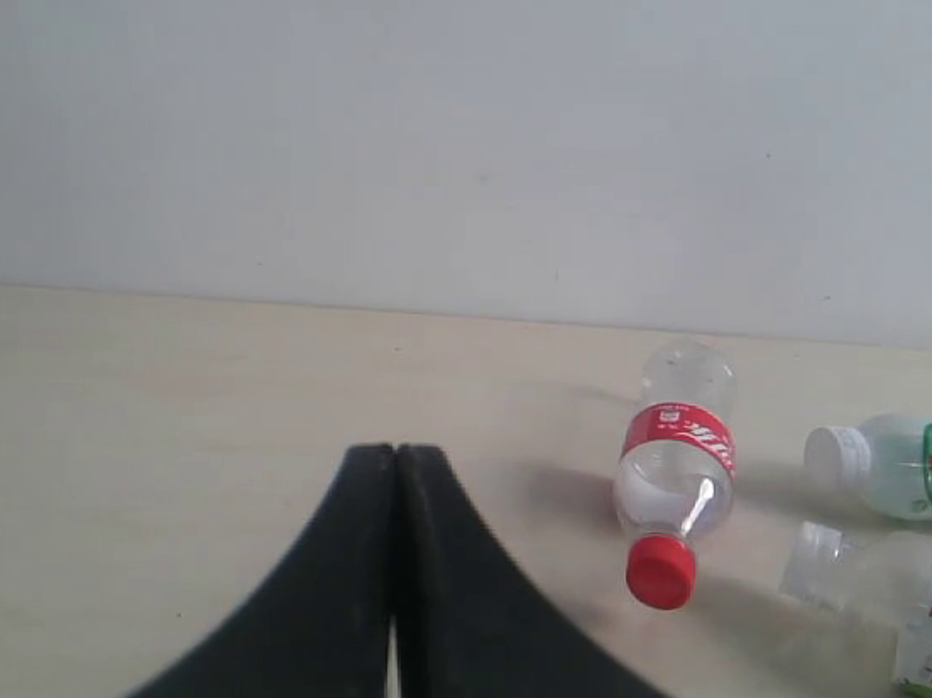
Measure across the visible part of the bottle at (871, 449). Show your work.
True size ~ 5.3 cm
Edge pixels: (871, 418), (871, 507)
Size in the image = 507 - 418 = 89 px
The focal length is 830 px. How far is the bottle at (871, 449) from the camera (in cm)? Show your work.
Depth = focal length * true size / size in the image = 830 * 5.3 / 89 = 49.4 cm
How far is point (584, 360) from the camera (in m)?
0.670
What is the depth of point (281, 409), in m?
0.554
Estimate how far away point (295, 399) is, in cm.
56.7
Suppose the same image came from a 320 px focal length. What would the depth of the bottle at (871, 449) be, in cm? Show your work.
Depth = focal length * true size / size in the image = 320 * 5.3 / 89 = 19.1 cm
